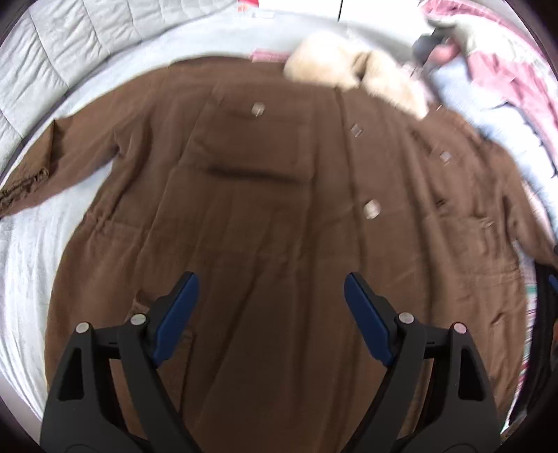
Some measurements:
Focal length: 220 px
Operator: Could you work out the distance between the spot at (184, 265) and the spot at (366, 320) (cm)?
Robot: 12.5 cm.
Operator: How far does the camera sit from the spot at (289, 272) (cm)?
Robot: 15.4 cm.
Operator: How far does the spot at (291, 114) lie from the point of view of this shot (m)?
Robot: 0.233 m.
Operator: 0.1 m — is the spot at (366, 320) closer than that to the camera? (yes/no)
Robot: Yes.
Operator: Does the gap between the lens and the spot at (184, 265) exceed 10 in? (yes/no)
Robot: No.
